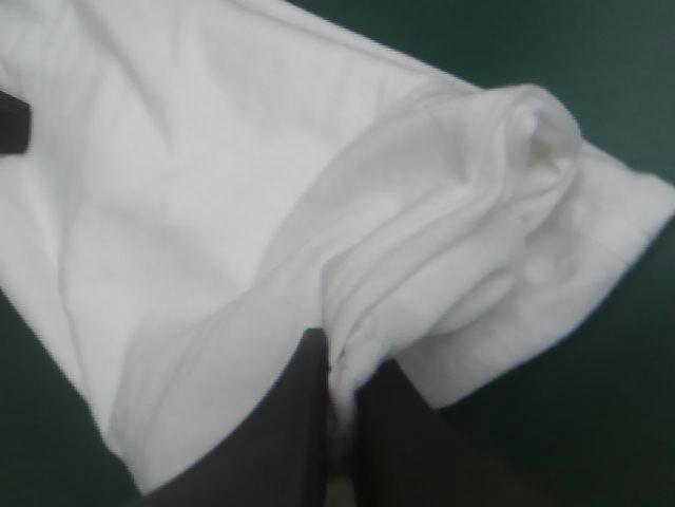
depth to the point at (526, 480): 13 cm
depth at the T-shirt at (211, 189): 18 cm
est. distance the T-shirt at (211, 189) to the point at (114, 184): 4 cm
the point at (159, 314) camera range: 18 cm
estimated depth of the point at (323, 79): 16 cm
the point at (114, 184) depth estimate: 20 cm
